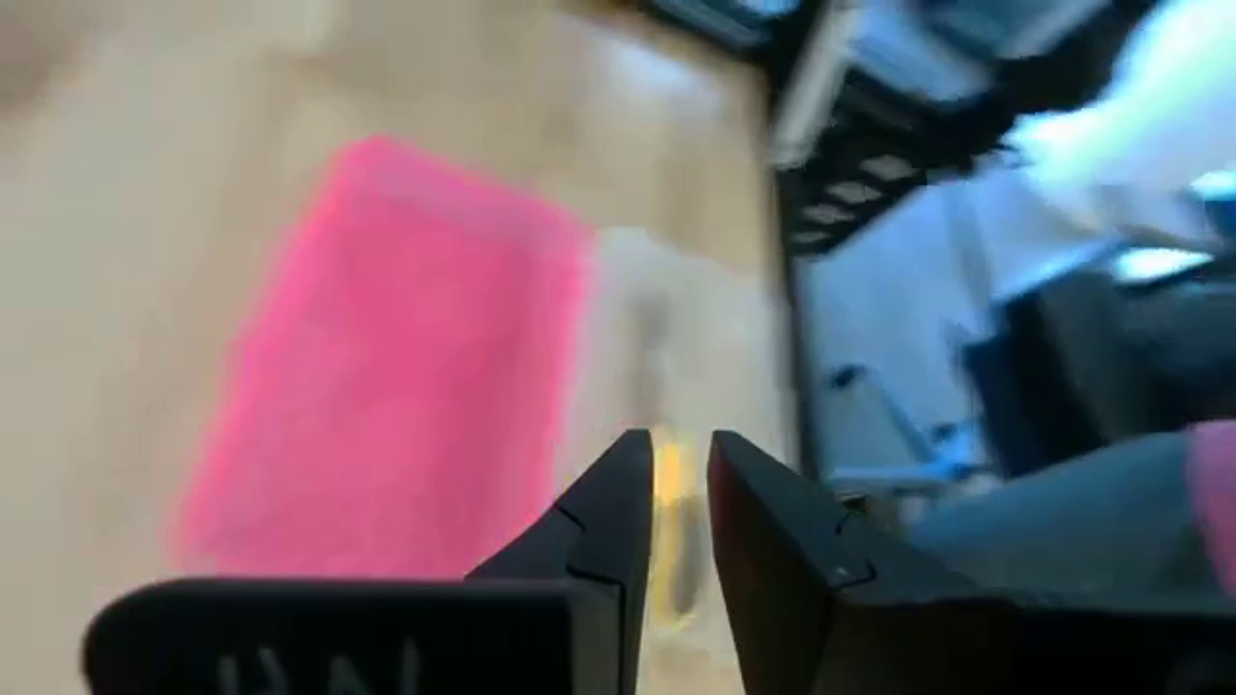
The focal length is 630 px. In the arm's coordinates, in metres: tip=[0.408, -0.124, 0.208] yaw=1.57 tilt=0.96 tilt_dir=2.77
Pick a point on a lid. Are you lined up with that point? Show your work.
Lid: pixel (396, 367)
Going straight down, the gripper lands at: (426, 608)
Gap right in the picture ≈ -0.033 m
Gap up in the picture ≈ 0.108 m
Picture right, in the arm's axes = (cos(yaw), sin(yaw)) = (cos(1.57), sin(1.57)) = (0.001, 1.000)
Picture up, in the arm's axes = (-sin(yaw), cos(yaw)) = (-1.000, 0.001)
Move = gap right × picture right + gap up × picture up = -0.033 × (0.001, 1.000) + 0.108 × (-1.000, 0.001) = (-0.108, -0.033) m
New position = tip + move = (0.408, -0.124) + (-0.108, -0.033) = (0.300, -0.157) m
Length of the move = √((-0.108)² + (-0.033)²) = 0.113 m
Lined up (within 0.02 m)? 0.113 ≥ 0.02, so no
